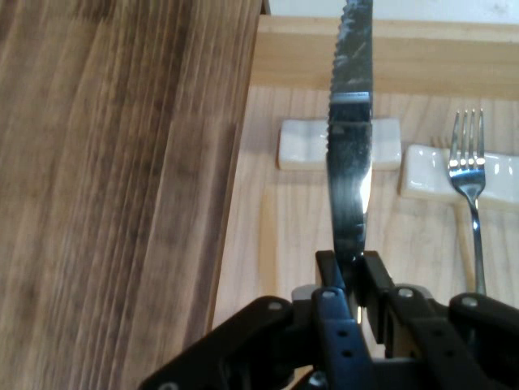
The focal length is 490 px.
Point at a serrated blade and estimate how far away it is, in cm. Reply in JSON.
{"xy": [349, 158], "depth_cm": 15.8}
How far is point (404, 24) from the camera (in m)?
0.373
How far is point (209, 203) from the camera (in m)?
0.334
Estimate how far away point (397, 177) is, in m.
0.433
